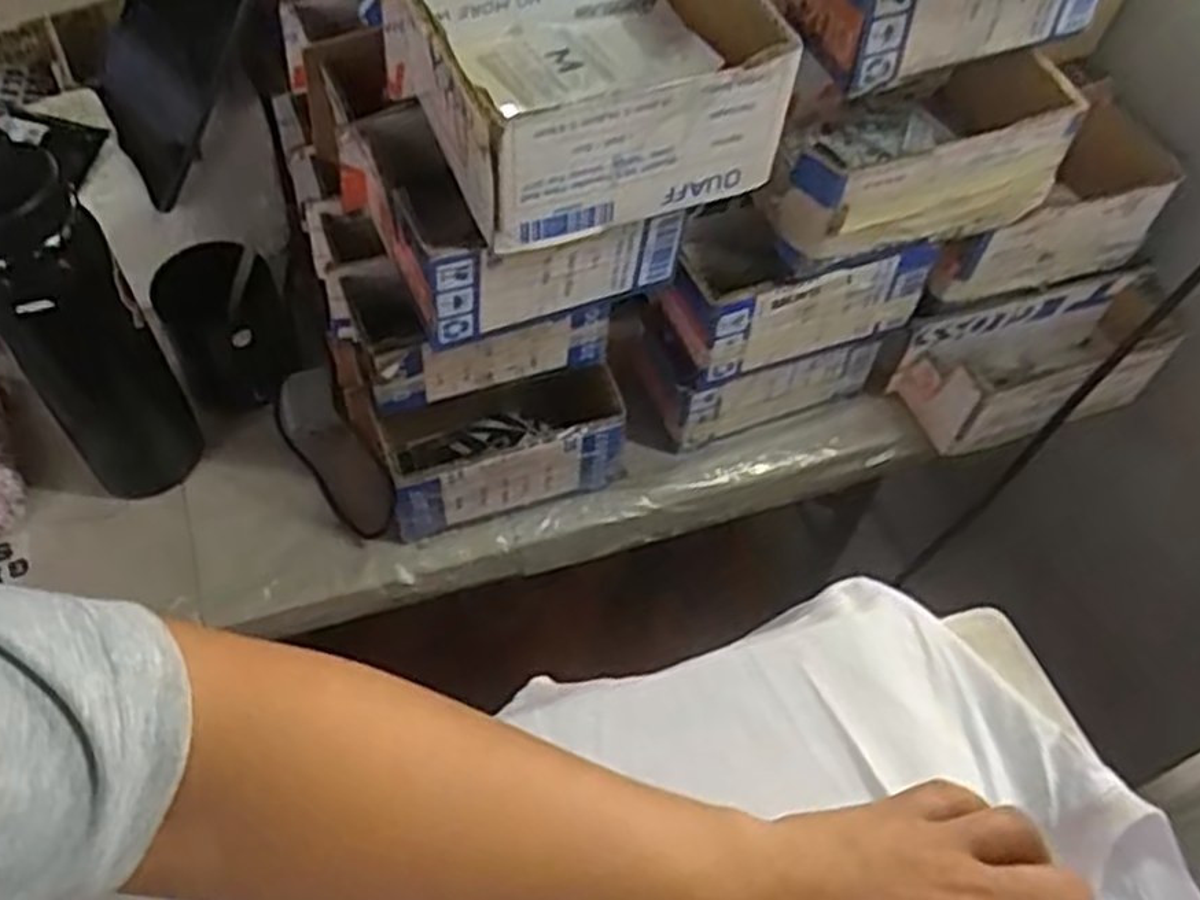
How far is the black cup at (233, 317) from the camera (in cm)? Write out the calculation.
Endpoints: (190, 246), (268, 404)
Physical span ≈ 12.7 cm
Span in the image = √((268 − 190)² + (404 − 246)²) = 176 px
Focal length ≈ 1000 px
Depth = focal length × physical span / span in the image = 1000 × 12.7 / 176 = 72.2 cm
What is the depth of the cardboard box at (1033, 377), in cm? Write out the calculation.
Endpoints: (888, 394), (1179, 318)
Physical span ≈ 20.8 cm
Span in the image = √((1179 − 888)² + (394 − 318)²) = 301 px
Depth = focal length × physical span / span in the image = 1000 × 20.8 / 301 = 69.1 cm
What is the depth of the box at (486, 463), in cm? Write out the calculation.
Endpoints: (386, 469), (625, 409)
Physical span ≈ 16.8 cm
Span in the image = √((625 − 386)² + (469 − 409)²) = 246 px
Depth = focal length × physical span / span in the image = 1000 × 16.8 / 246 = 68.3 cm
